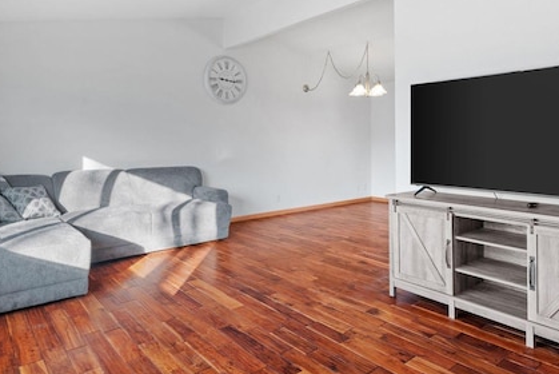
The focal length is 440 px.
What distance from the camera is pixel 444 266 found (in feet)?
9.54

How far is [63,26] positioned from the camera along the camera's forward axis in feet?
15.8

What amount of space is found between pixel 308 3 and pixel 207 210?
251 centimetres

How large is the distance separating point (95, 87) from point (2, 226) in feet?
6.48

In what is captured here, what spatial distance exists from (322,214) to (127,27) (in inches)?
147

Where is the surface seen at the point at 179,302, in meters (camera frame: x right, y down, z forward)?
(-0.73, 0.83, 3.28)

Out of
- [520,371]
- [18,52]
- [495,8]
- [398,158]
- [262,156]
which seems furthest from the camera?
[262,156]

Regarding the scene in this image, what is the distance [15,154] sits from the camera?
469 centimetres

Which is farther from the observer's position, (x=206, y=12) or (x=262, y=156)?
(x=262, y=156)

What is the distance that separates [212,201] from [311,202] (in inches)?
86.4

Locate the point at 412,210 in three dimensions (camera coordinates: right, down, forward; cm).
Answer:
(93, 16, 307)

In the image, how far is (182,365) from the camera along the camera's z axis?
2.41m

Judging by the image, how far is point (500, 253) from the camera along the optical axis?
302 cm

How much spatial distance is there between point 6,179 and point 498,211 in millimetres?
4471

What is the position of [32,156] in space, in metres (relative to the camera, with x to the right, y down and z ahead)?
(-2.71, -0.34, 4.78)

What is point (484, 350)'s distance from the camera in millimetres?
2489

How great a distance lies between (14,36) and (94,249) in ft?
8.10

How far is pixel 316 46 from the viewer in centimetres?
637

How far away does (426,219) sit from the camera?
3.00 m

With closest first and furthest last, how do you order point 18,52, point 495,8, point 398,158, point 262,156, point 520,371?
point 520,371 < point 495,8 < point 398,158 < point 18,52 < point 262,156

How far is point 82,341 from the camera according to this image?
271 cm

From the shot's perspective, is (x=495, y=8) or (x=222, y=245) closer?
(x=495, y=8)

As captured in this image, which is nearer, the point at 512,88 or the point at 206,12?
the point at 512,88
